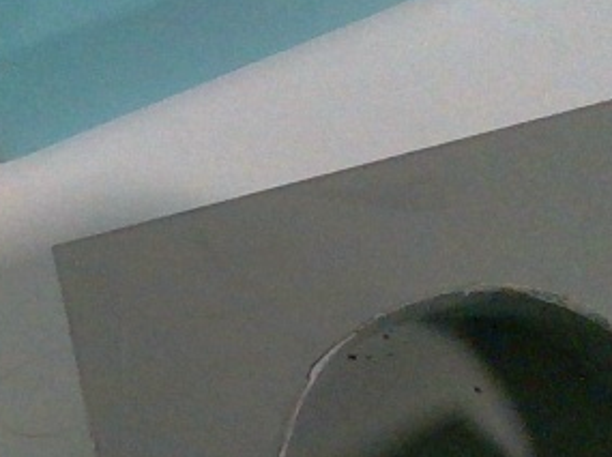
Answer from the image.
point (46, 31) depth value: 14.8 cm
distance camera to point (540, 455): 11.2 cm
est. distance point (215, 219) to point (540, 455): 5.0 cm
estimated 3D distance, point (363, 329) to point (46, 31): 8.1 cm
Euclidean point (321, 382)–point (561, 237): 3.5 cm
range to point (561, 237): 11.2 cm
